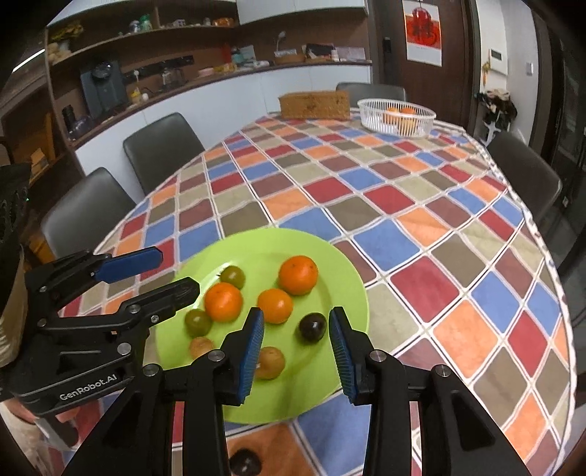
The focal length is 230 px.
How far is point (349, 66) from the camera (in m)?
1.228
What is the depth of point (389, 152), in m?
0.466
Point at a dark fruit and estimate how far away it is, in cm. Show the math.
Pixel: (312, 327)
Edges: (311, 312), (311, 344)
Size in the image = 344 - 312 = 32 px
Actual size ≈ 2.8 cm
Depth = focal length × actual size / size in the image = 230 × 2.8 / 32 = 20.1 cm
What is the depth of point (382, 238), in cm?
27.9
